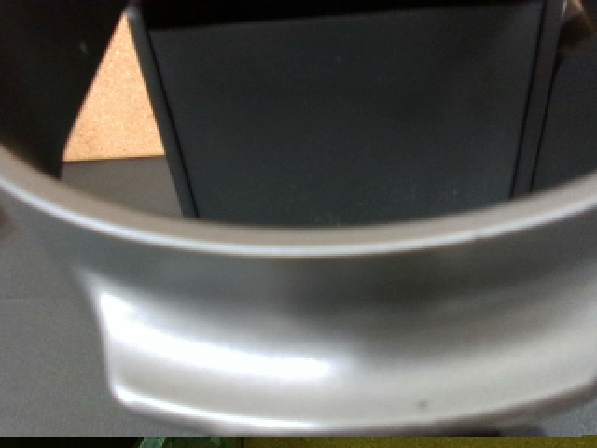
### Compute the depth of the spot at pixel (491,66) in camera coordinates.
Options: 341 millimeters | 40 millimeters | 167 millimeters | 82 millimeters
167 millimeters

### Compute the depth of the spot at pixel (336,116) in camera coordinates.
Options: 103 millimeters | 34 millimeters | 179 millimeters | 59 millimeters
179 millimeters

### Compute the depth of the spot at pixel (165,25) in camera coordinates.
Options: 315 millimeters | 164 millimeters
164 millimeters

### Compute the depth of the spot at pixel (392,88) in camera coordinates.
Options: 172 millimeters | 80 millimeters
172 millimeters

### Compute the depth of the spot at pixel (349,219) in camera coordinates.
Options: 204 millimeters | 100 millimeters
204 millimeters

